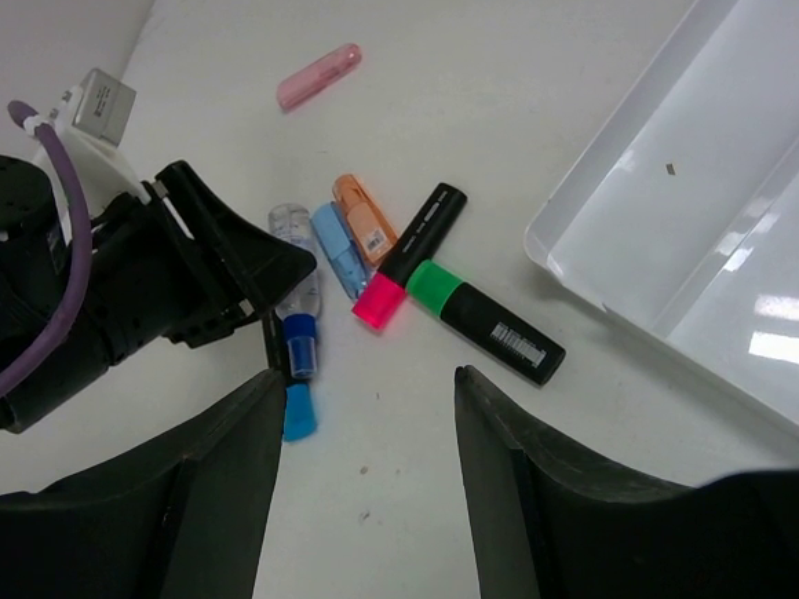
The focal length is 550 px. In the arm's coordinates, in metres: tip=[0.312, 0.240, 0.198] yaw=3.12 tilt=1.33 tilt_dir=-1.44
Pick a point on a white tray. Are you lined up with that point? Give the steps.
White tray: pixel (706, 255)
Where the gripper would land, going straight down: (555, 455)
Offset right in the picture ~ 0.089 m
Offset up in the picture ~ 0.088 m
Picture right, in the arm's axes = (cos(yaw), sin(yaw)) = (cos(3.12), sin(3.12)) = (-1.000, 0.022)
Picture up, in the arm's axes = (-sin(yaw), cos(yaw)) = (-0.022, -1.000)
Move = offset right * picture right + offset up * picture up = 0.089 * (-1.000, 0.022) + 0.088 * (-0.022, -1.000) = (-0.091, -0.086) m
New position = tip + move = (0.312, 0.240) + (-0.091, -0.086) = (0.221, 0.154) m
Distance to move = sqrt((-0.091)**2 + (-0.086)**2) = 0.125 m
Lined up (within 0.02 m)? 0.125 >= 0.02, so no
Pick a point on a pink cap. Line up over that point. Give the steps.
Pink cap: pixel (383, 296)
Where the gripper would land, going straight down: (555, 455)
Offset right in the picture ~ -0.092 m
Offset up in the picture ~ 0.106 m
Picture right, in the arm's axes = (cos(yaw), sin(yaw)) = (cos(3.12), sin(3.12)) = (-1.000, 0.022)
Picture up, in the arm's axes = (-sin(yaw), cos(yaw)) = (-0.022, -1.000)
Move = offset right * picture right + offset up * picture up = -0.092 * (-1.000, 0.022) + 0.106 * (-0.022, -1.000) = (0.090, -0.108) m
New position = tip + move = (0.312, 0.240) + (0.090, -0.108) = (0.402, 0.132) m
Distance to move = sqrt(0.090**2 + (-0.108)**2) = 0.141 m
Lined up already (within 0.02 m)? 0.141 >= 0.02, so no
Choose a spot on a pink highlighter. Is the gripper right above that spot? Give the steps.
Pink highlighter: pixel (307, 83)
Where the gripper would land, going straight down: (555, 455)
Offset right in the picture ~ -0.160 m
Offset up in the picture ~ 0.318 m
Picture right, in the arm's axes = (cos(yaw), sin(yaw)) = (cos(3.12), sin(3.12)) = (-1.000, 0.022)
Picture up, in the arm's axes = (-sin(yaw), cos(yaw)) = (-0.022, -1.000)
Move = offset right * picture right + offset up * picture up = -0.160 * (-1.000, 0.022) + 0.318 * (-0.022, -1.000) = (0.153, -0.322) m
New position = tip + move = (0.312, 0.240) + (0.153, -0.322) = (0.465, -0.082) m
Distance to move = sqrt(0.153**2 + (-0.322)**2) = 0.357 m
Lined up (within 0.02 m)? 0.357 >= 0.02, so no
